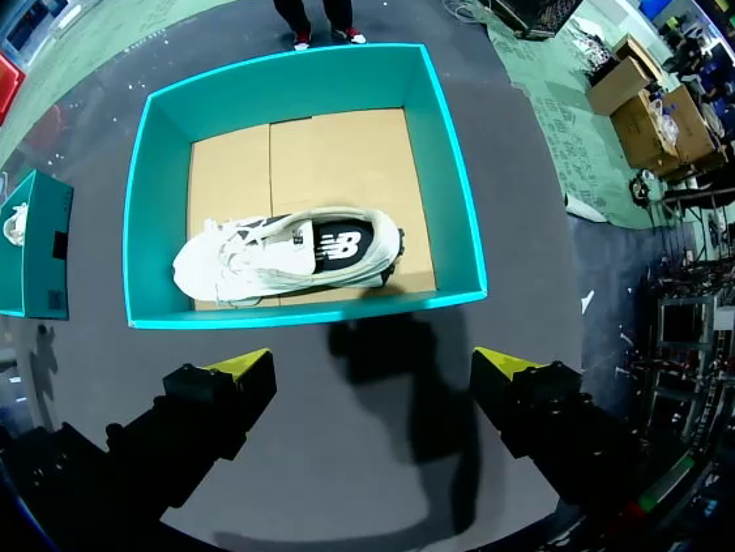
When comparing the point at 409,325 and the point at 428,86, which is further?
the point at 409,325

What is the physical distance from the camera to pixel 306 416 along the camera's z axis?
35.2 cm

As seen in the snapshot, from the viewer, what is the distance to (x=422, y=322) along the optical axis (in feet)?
1.21

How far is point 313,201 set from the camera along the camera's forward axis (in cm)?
36.3

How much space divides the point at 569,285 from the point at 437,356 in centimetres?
26.8

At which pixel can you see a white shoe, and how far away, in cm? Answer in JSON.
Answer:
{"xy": [290, 255], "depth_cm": 27.2}

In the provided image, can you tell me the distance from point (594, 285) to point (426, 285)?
4.823 ft

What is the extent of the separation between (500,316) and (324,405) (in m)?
0.28

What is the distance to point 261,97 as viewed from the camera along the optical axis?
11.73 inches

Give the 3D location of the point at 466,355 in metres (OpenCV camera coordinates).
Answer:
(0.141, 0.116, 0.369)

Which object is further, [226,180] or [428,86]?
[226,180]

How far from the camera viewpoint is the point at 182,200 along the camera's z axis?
337 millimetres

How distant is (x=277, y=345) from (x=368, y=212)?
0.22 m

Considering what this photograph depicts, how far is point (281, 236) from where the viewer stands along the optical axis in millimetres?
277

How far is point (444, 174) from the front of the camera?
0.27 meters

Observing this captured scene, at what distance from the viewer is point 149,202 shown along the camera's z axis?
260 mm

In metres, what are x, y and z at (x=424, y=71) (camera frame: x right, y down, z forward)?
(0.066, -0.236, 0.252)

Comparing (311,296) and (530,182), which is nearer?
(311,296)

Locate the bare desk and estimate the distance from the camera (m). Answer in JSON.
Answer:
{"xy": [340, 475], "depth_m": 0.348}
